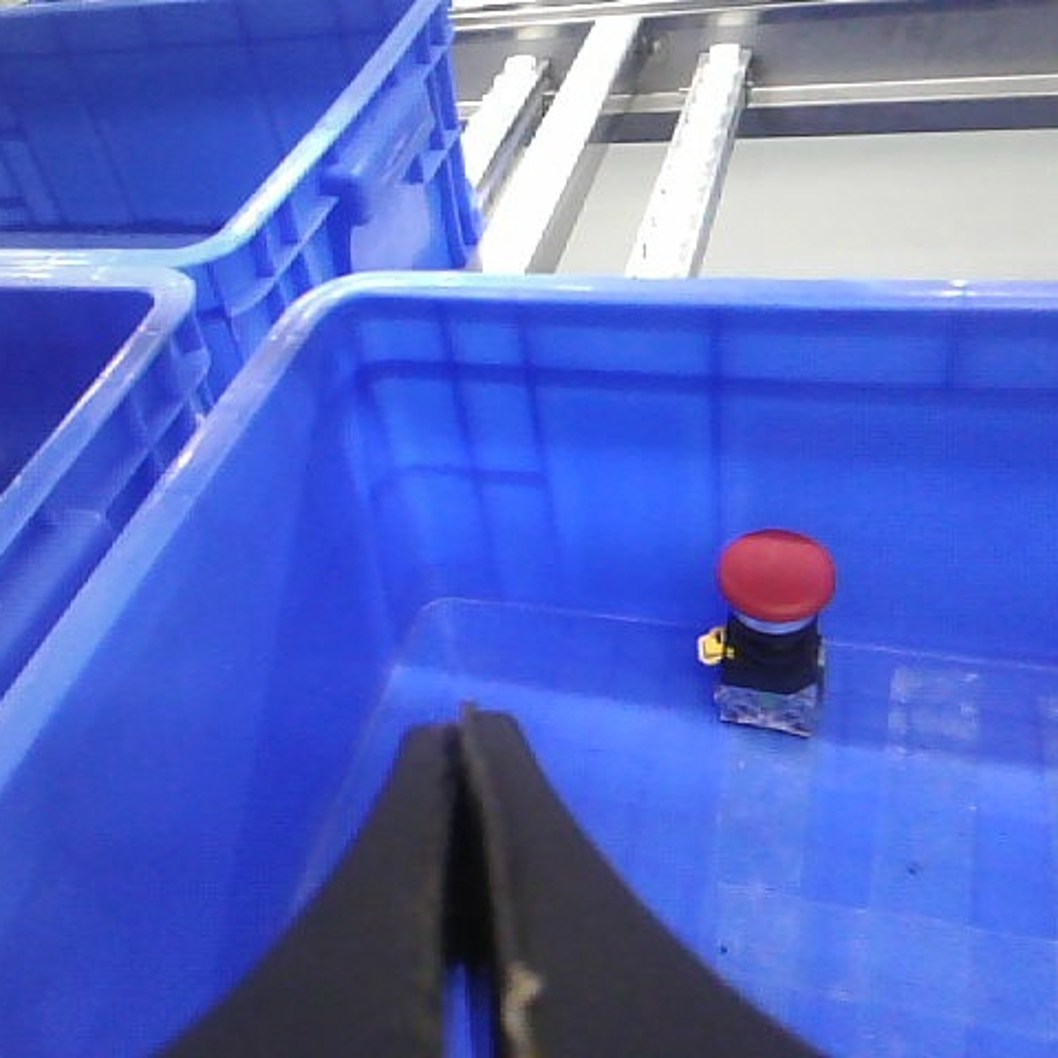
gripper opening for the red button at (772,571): 3.5 centimetres
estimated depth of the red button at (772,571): 34.5 centimetres
